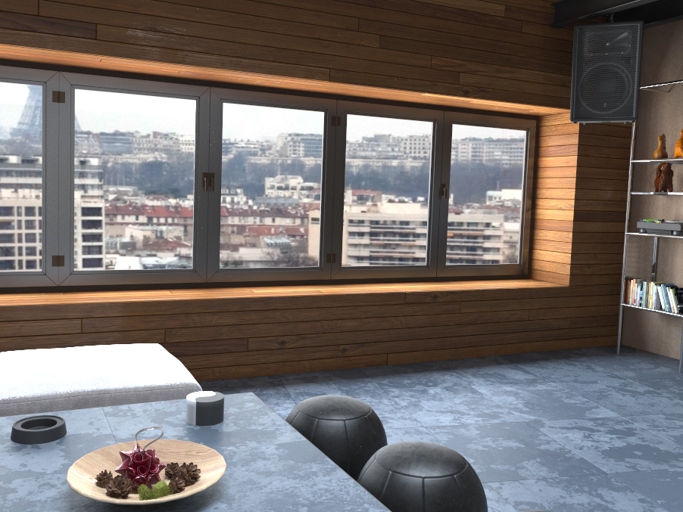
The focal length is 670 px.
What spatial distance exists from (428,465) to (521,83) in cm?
391

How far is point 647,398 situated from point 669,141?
2.28 m

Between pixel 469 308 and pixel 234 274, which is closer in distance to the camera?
pixel 234 274

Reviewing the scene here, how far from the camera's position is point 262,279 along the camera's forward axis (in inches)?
191

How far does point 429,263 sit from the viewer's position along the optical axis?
548cm

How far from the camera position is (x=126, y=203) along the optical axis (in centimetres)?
439

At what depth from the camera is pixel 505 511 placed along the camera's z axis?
264cm

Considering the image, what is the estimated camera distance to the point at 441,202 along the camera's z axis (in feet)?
17.9

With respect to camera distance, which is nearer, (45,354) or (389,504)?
(389,504)

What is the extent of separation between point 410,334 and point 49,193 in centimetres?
263

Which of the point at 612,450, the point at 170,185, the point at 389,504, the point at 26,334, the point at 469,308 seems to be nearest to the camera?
the point at 389,504

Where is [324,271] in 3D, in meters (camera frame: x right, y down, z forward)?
(-0.13, 0.11, 5.06)

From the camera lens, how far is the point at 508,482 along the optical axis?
9.55 feet

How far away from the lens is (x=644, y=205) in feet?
18.6

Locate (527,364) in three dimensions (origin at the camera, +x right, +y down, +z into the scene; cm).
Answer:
(138, 81, 503)

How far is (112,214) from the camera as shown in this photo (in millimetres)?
4355

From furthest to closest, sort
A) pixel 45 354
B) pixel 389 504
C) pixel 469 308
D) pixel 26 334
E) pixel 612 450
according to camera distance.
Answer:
pixel 469 308
pixel 26 334
pixel 612 450
pixel 45 354
pixel 389 504

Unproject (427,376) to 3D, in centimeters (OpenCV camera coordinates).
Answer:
(58, 82, 460)

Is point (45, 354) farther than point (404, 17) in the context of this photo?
No

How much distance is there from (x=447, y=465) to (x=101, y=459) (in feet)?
3.15

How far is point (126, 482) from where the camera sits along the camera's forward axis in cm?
163

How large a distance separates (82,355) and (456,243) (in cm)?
342

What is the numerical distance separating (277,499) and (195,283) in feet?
10.1
